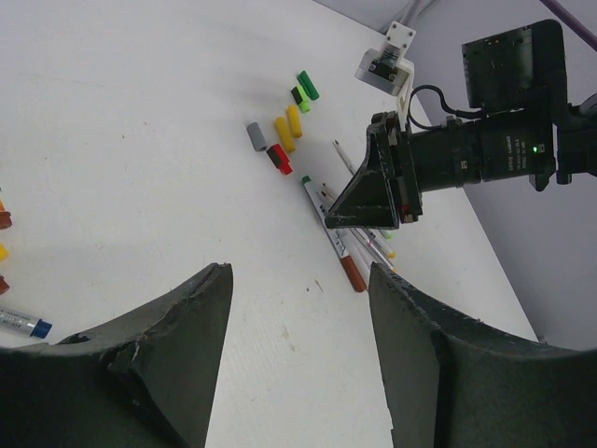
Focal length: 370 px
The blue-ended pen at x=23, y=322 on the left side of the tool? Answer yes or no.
yes
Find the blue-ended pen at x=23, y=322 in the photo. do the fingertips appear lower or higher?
In the photo, the fingertips appear higher than the blue-ended pen at x=23, y=322.
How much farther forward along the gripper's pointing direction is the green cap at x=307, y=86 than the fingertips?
15 in in the pointing direction.
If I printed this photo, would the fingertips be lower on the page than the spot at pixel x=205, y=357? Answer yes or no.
No.
